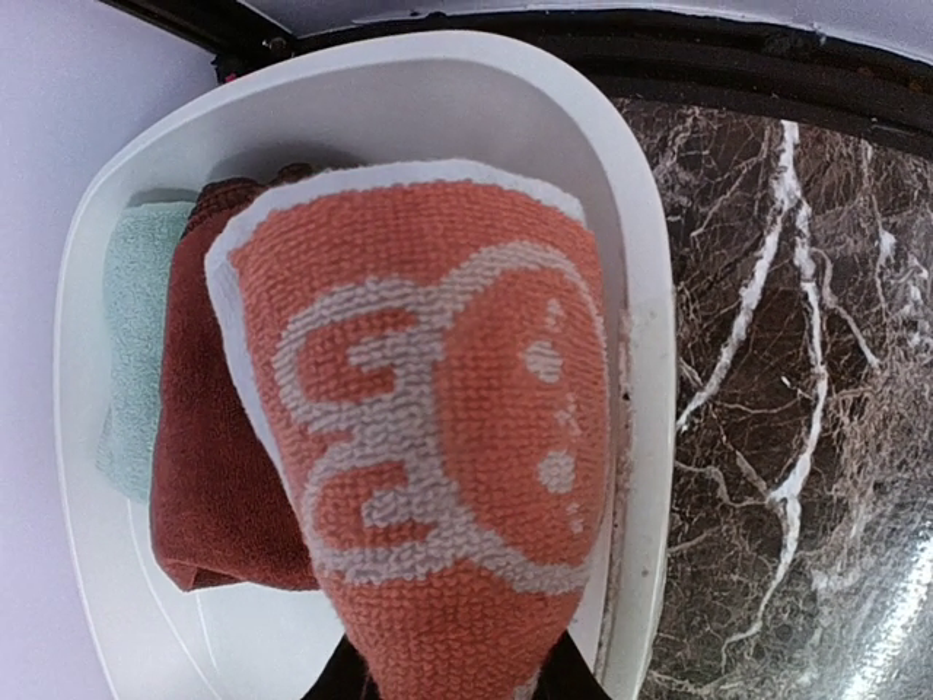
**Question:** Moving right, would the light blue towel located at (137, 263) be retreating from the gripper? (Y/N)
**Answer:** N

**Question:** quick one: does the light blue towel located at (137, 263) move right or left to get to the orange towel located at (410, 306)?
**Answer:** right

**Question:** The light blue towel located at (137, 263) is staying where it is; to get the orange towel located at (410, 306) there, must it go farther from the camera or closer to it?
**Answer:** farther

